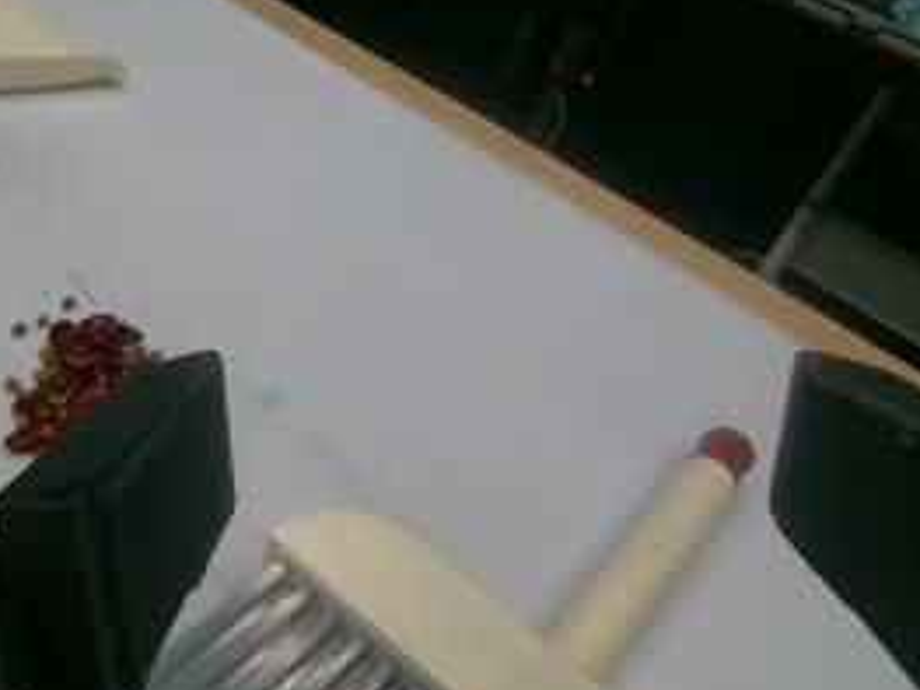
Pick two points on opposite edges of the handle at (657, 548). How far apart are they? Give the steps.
Actual size ≈ 2.0 cm
Opposite edges: (630, 528), (680, 566)
Apparent size = sqrt((680 - 630)^2 + (566 - 528)^2) = 63 px
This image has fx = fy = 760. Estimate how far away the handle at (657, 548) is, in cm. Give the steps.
Distance = focal length * actual size / apparent size = 760 * 2.0 / 63 = 24.1 cm
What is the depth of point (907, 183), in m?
1.454
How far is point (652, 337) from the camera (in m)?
0.379
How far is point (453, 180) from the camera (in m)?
0.451
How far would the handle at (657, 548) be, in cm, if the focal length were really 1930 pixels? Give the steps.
Distance = focal length * actual size / apparent size = 1930 * 2.0 / 63 = 61.3 cm
